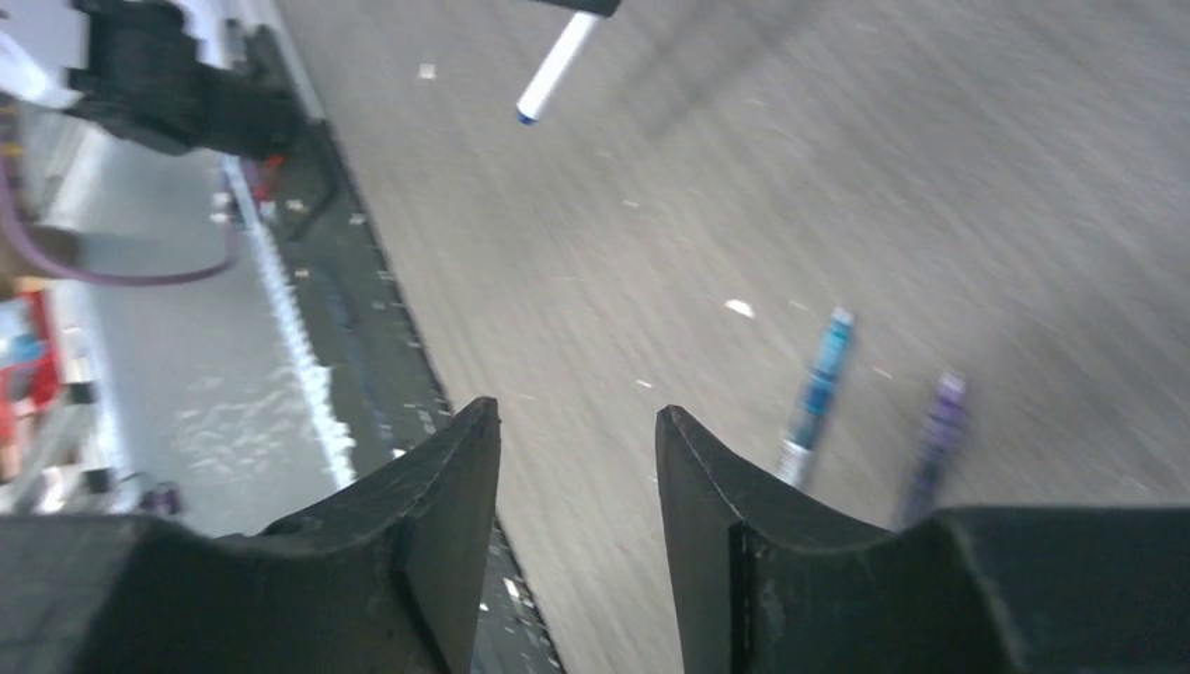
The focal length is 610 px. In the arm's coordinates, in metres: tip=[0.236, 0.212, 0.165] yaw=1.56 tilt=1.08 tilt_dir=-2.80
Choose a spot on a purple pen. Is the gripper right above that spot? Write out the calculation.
Purple pen: at (943, 421)
Spot straight below the gripper: (766, 411)
Offset right in the image ≈ 0.071 m
Offset up in the image ≈ -0.004 m
Image right, in the arm's axes = (cos(yaw), sin(yaw)) = (cos(1.56), sin(1.56)) = (0.011, 1.000)
Image up, in the arm's axes = (-sin(yaw), cos(yaw)) = (-1.000, 0.011)
Move = offset right * image right + offset up * image up = 0.071 * (0.011, 1.000) + (-0.004) * (-1.000, 0.011) = (0.005, 0.071) m
New position = tip + move = (0.236, 0.212) + (0.005, 0.071) = (0.241, 0.283) m
Distance to move = sqrt(0.005^2 + 0.071^2) = 0.071 m
Lined up (within 0.02 m)? 0.071 >= 0.02, so no
